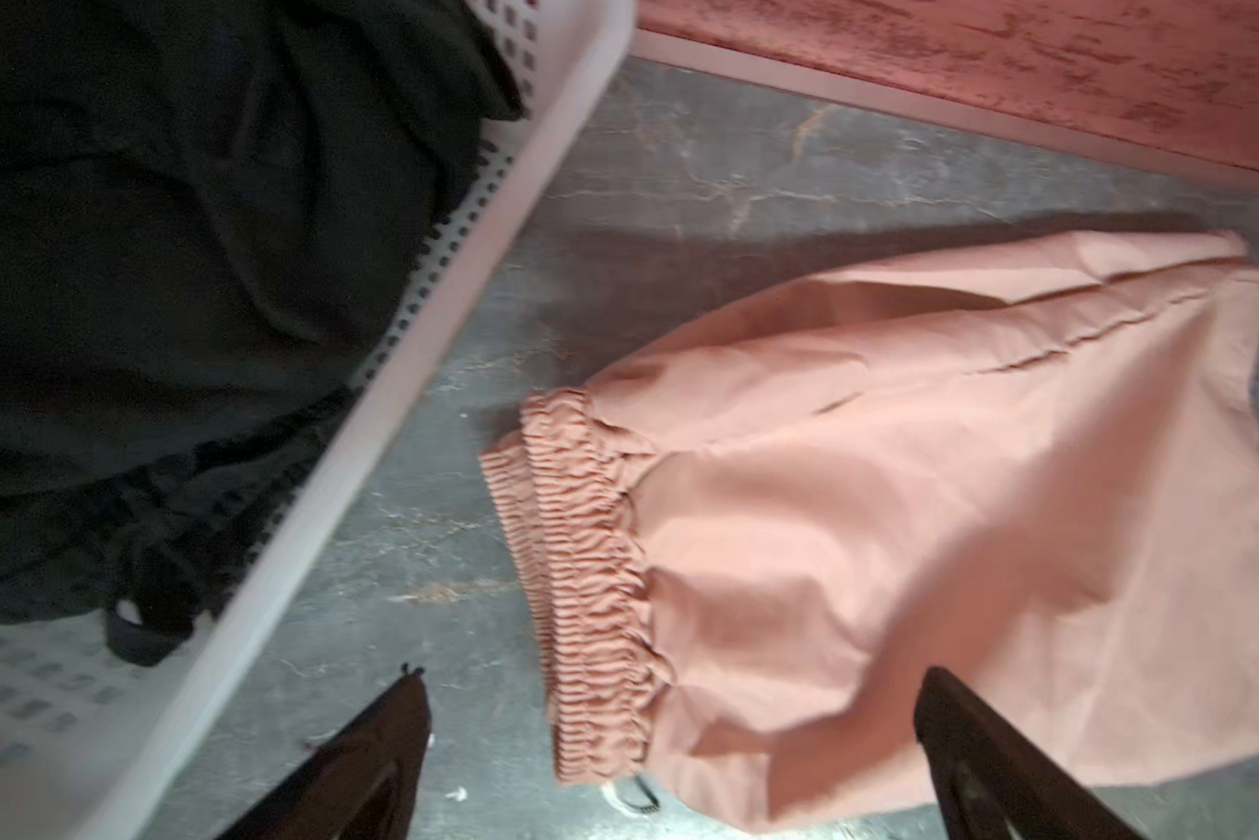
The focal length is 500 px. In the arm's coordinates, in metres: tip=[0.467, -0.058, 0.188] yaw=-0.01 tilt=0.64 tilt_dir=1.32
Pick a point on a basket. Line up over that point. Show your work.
Basket: at (592, 94)
Where the gripper would land: (620, 592)
Offset right in the picture ≈ -0.016 m
Offset up in the picture ≈ 0.175 m
Picture right, in the arm's axes = (cos(yaw), sin(yaw)) = (cos(-0.01), sin(-0.01)) = (1.000, -0.010)
Picture up, in the arm's axes = (-sin(yaw), cos(yaw)) = (0.010, 1.000)
Move = offset right * picture right + offset up * picture up = -0.016 * (1.000, -0.010) + 0.175 * (0.010, 1.000) = (-0.014, 0.175) m
Goal = tip + move = (0.467, -0.058) + (-0.014, 0.175) = (0.453, 0.117) m
Length of the move = sqrt((-0.014)^2 + 0.175^2) = 0.176 m
Already lined up (within 0.02 m)? 0.176 >= 0.02, so no
